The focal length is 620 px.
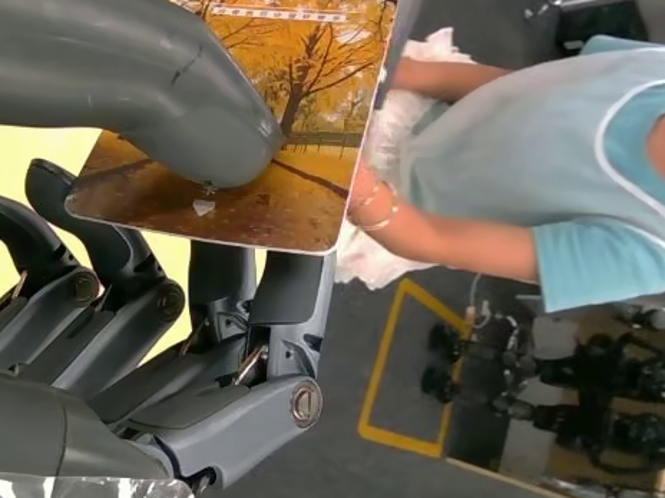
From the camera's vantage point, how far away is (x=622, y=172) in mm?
799

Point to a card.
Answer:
(316, 92)

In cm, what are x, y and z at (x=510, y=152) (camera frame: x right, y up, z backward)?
(23.5, 12.9, -86.1)

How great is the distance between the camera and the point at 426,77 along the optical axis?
0.987 meters

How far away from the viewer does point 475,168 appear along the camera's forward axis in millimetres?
889

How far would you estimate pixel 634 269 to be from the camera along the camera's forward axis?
773 millimetres

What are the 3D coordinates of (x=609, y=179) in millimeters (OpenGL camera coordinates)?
(336, 85, -799)

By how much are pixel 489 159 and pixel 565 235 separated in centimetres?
15.6

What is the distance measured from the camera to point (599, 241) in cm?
77.6

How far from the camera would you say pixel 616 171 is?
0.800m

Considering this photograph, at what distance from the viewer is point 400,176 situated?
37.78 inches

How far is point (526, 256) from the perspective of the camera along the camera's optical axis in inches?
30.89
